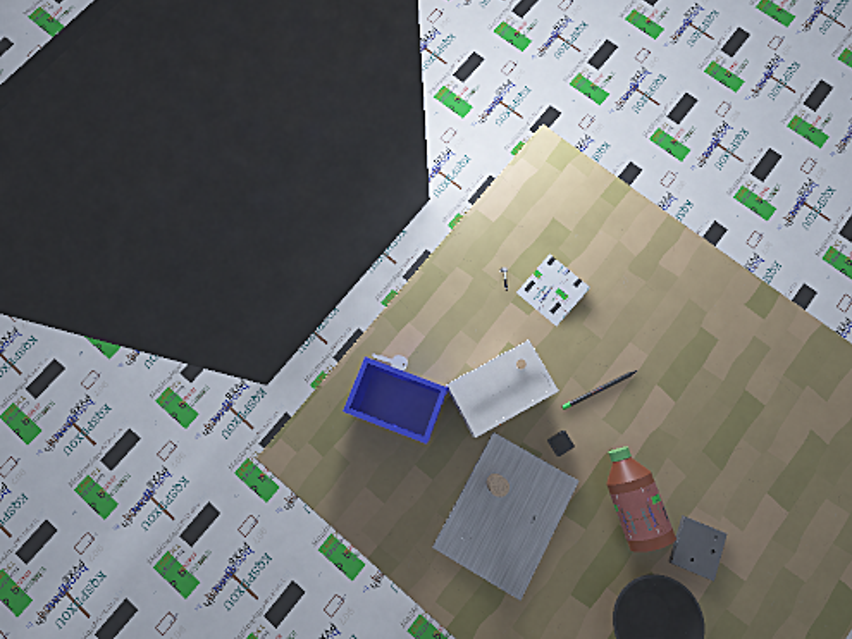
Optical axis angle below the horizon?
78 deg

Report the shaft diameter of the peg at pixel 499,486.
27 mm

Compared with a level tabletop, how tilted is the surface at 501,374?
0 deg

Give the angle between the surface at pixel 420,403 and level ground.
0 deg

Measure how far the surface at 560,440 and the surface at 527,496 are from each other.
97 mm

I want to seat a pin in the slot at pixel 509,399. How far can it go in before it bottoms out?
3 mm

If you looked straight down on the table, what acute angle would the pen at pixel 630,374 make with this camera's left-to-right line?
25 deg

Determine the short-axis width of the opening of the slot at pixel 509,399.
34 mm

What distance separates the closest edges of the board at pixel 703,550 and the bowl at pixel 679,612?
26 mm

